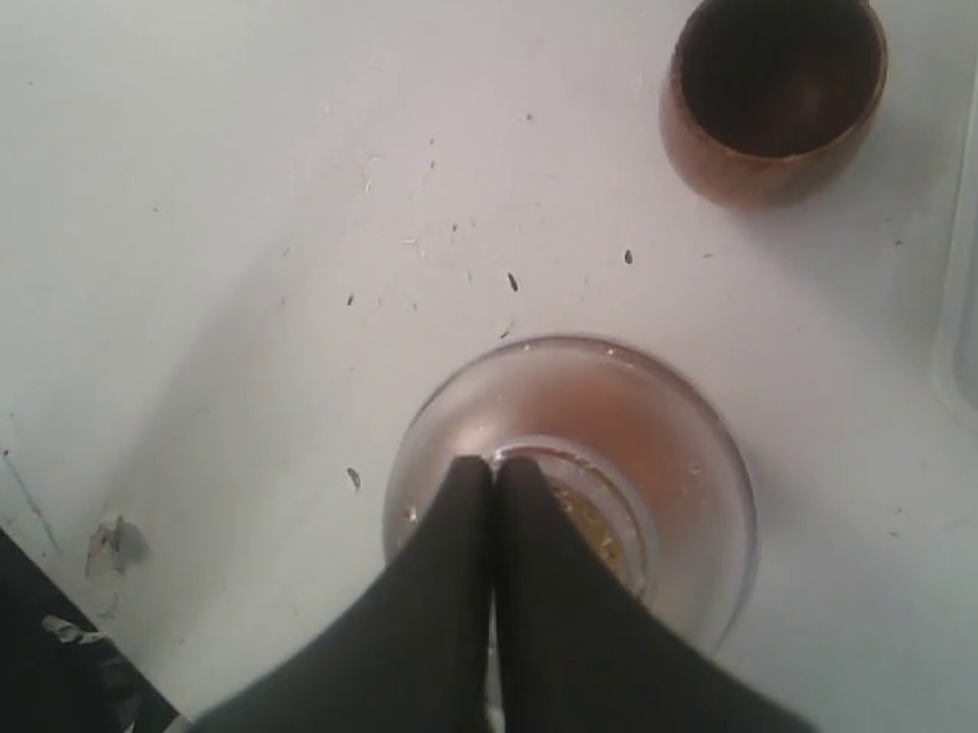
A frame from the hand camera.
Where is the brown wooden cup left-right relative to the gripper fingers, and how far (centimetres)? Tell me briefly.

Something like 11 cm right.

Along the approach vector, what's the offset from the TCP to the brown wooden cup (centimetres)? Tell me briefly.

Looks like 20 cm.

